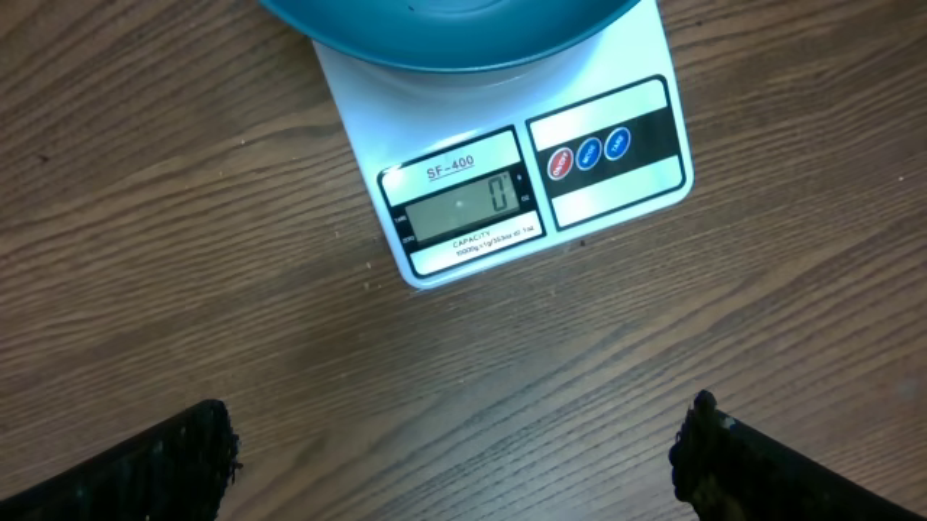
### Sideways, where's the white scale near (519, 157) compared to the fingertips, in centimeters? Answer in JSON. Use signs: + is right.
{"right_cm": 2.6}

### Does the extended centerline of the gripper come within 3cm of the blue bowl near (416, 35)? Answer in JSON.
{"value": false}

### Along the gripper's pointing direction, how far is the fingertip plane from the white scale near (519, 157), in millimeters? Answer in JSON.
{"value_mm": 149}

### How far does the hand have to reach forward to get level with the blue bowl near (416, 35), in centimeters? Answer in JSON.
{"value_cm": 14.4}

